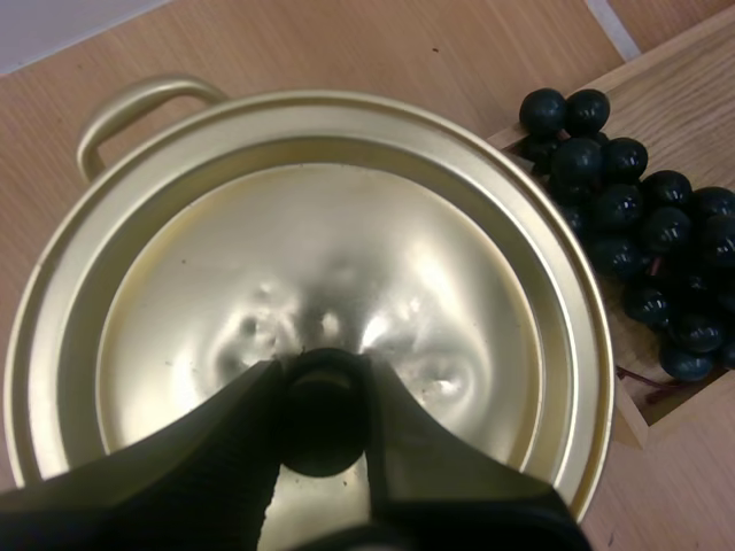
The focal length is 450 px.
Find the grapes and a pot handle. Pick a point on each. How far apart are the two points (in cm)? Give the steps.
Grapes: at (643, 241), depth ≈ 18.8 cm
Pot handle: at (139, 103), depth ≈ 12.9 cm
Offset across the image ≈ 18.6 cm
Depth offset = 18.8 - 12.9 = 5.9 cm
Total distance = √(offset across the image² + depth offset²) = √(18.6² + 5.9²) = 19.5 cm
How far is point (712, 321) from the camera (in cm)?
18.5
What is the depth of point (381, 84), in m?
0.234
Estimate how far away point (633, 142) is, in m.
0.195
